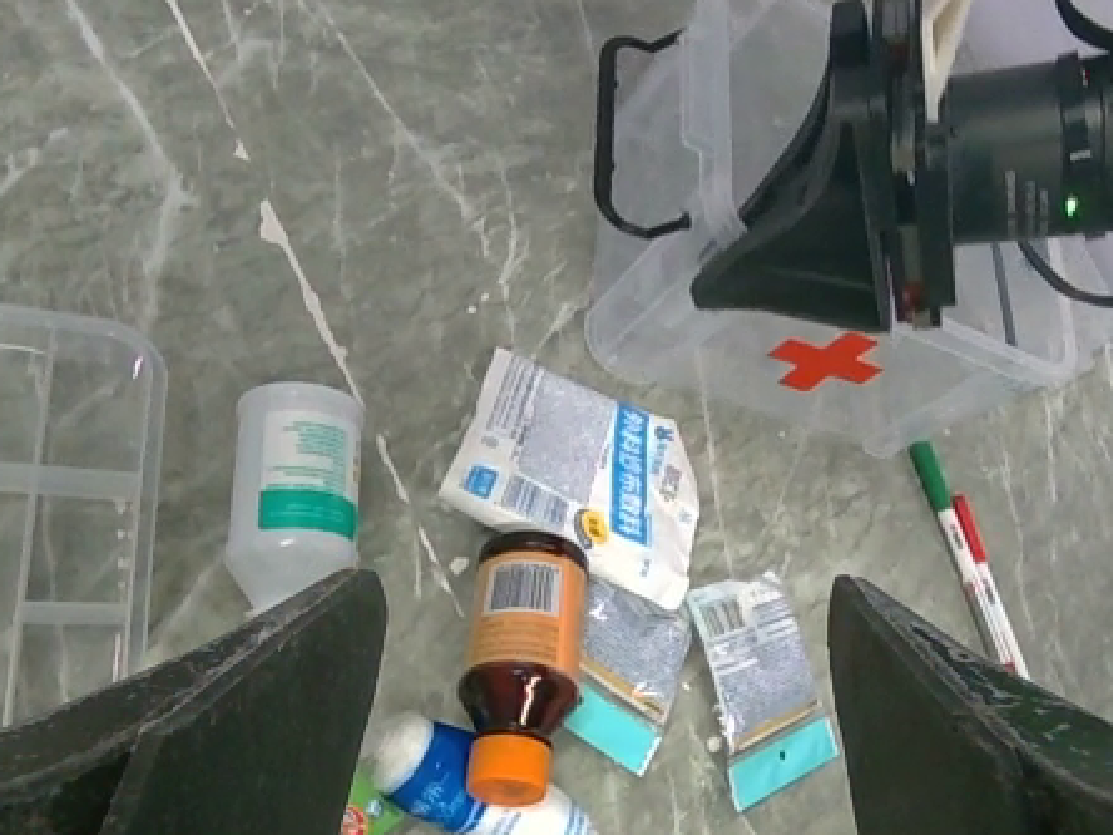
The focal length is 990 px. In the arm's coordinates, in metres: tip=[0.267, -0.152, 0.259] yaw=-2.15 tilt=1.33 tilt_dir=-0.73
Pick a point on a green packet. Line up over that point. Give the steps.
Green packet: pixel (374, 816)
Going straight down, the gripper lands at: (289, 774)
Gap right in the image ≈ 0.026 m
Gap up in the image ≈ -0.015 m
Image right, in the arm's axes = (cos(yaw), sin(yaw)) = (cos(-2.15), sin(-2.15)) = (-0.547, -0.837)
Image up, in the arm's axes = (-sin(yaw), cos(yaw)) = (0.837, -0.547)
Move = gap right × image right + gap up × image up = 0.026 × (-0.547, -0.837) + (-0.015) × (0.837, -0.547) = (-0.027, -0.014) m
New position = tip + move = (0.267, -0.152) + (-0.027, -0.014) = (0.240, -0.166) m
Distance to move = √((-0.027)² + (-0.014)²) = 0.030 m
Lined up already (within 0.02 m)? 0.030 ≥ 0.02, so no
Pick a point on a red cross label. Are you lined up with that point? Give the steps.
Red cross label: pixel (836, 359)
Going straight down, the gripper lands at: (289, 774)
Gap right in the image ≈ 0.198 m
Gap up in the image ≈ 0.190 m
Image right, in the arm's axes = (cos(yaw), sin(yaw)) = (cos(-2.15), sin(-2.15)) = (-0.547, -0.837)
Image up, in the arm's axes = (-sin(yaw), cos(yaw)) = (0.837, -0.547)
Move = gap right × image right + gap up × image up = 0.198 × (-0.547, -0.837) + 0.190 × (0.837, -0.547) = (0.051, -0.270) m
New position = tip + move = (0.267, -0.152) + (0.051, -0.270) = (0.318, -0.422) m
Distance to move = √(0.051² + (-0.270)²) = 0.275 m
Lined up (within 0.02 m)? 0.275 ≥ 0.02, so no
